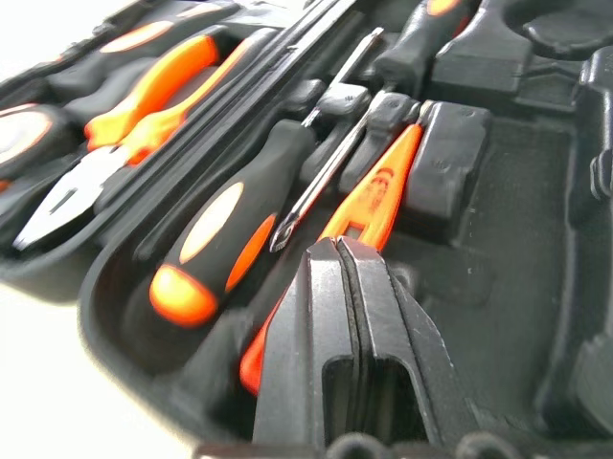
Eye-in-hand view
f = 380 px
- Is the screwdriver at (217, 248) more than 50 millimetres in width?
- no
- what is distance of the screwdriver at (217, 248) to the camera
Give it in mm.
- 115 millimetres
